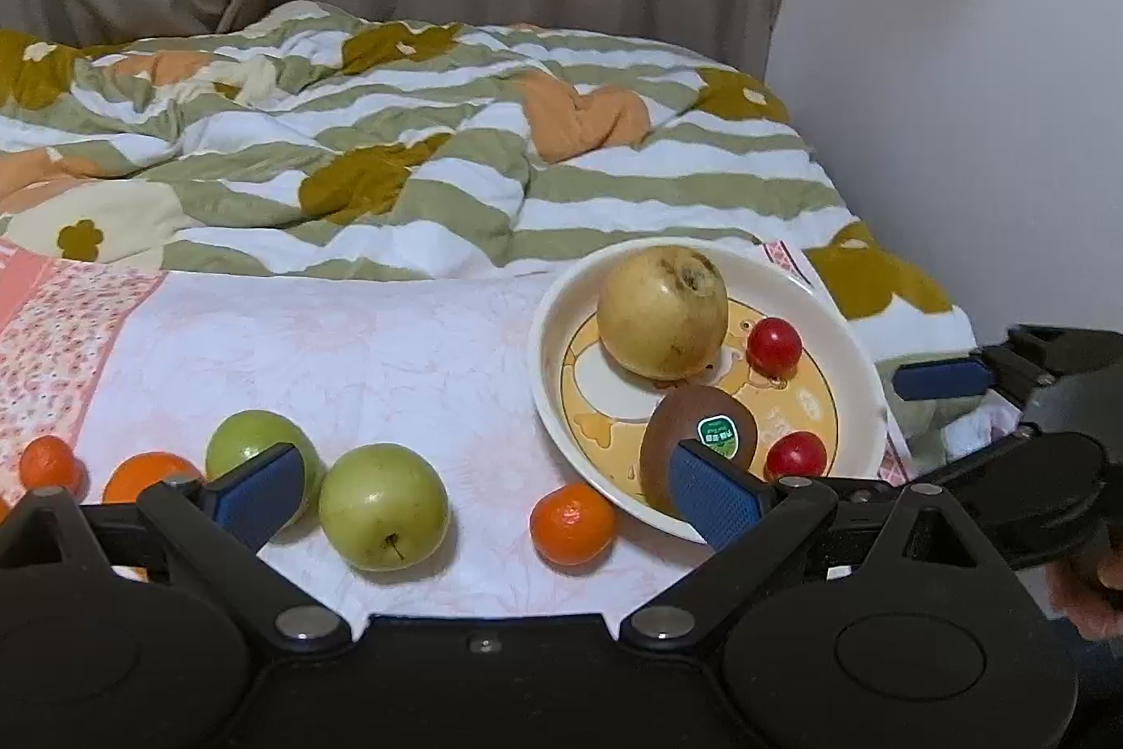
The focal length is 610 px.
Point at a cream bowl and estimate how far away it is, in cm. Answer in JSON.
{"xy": [858, 380], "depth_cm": 29.6}
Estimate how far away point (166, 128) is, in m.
0.824
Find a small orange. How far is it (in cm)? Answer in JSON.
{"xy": [571, 523], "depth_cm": 23.7}
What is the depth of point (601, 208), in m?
0.763
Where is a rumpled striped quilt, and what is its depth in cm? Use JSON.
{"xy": [404, 170], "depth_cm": 73.0}
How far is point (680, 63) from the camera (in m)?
1.079
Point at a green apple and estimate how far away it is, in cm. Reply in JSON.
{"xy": [384, 507], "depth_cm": 22.5}
